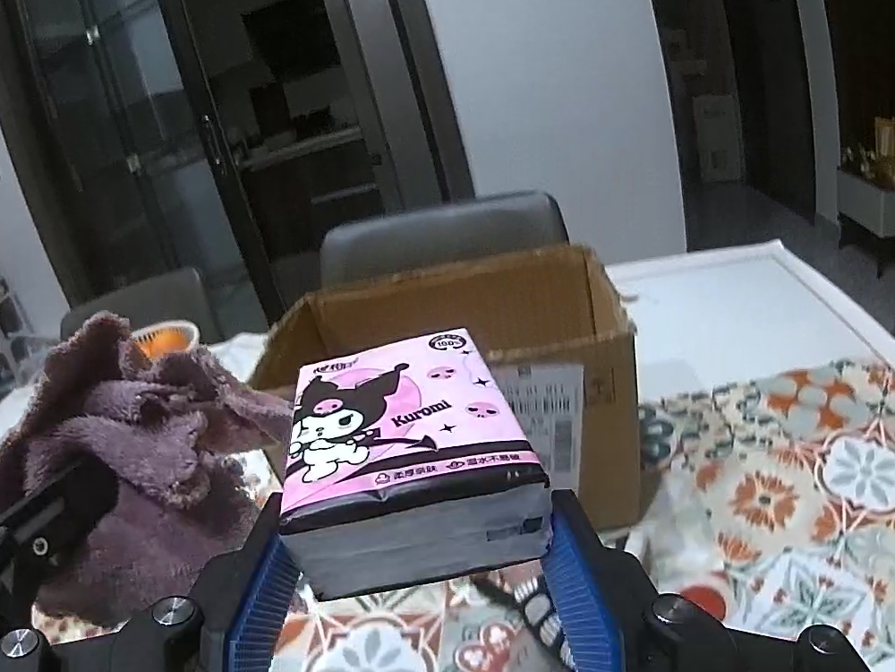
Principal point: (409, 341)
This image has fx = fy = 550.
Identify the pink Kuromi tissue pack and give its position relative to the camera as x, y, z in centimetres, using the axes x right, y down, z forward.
[-0.3, 1.5, 11.2]
